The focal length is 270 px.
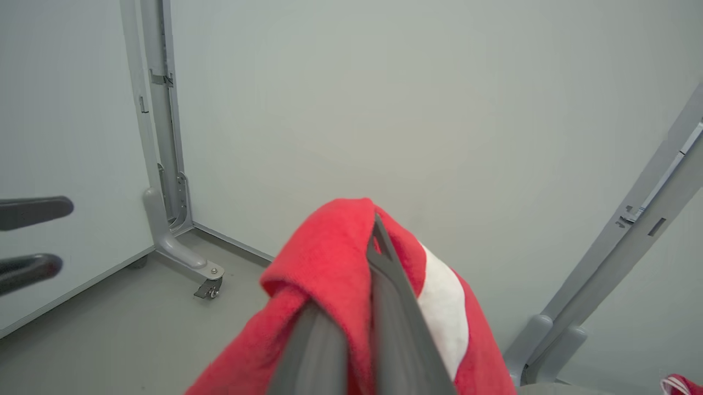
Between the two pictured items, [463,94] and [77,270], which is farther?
[77,270]

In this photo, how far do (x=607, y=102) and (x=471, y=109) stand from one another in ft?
0.599

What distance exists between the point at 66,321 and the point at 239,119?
57.5 cm

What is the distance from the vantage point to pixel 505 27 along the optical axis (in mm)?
379

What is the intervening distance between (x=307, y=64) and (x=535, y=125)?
40.1 cm

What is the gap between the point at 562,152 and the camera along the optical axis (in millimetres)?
413

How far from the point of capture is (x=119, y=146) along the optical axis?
524 millimetres

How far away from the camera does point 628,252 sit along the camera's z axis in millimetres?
429

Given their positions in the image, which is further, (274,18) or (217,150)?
(217,150)

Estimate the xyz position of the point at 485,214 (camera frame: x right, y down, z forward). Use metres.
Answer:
(0.246, 0.033, 0.491)

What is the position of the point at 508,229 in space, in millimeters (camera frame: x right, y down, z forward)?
(287, 58, 486)

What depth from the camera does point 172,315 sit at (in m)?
0.611

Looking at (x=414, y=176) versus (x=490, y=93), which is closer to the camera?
(x=490, y=93)

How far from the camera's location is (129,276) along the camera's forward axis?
26.69 inches

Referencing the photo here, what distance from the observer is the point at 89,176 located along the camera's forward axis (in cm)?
49.3

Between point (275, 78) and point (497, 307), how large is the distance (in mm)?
648

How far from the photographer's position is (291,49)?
1.640 feet

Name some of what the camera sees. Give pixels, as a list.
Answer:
- red cloth (329, 263)
